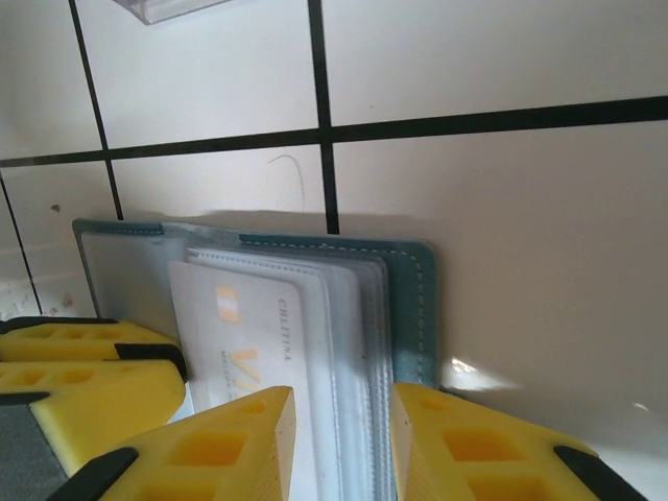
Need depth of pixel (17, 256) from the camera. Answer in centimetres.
22.6 centimetres.

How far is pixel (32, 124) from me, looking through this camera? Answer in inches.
7.0 inches.

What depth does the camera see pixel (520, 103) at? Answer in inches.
3.1 inches.

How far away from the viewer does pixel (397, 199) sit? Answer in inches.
3.9 inches.

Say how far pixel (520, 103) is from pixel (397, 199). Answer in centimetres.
3.3 centimetres.

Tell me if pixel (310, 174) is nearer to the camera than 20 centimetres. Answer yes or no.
Yes.

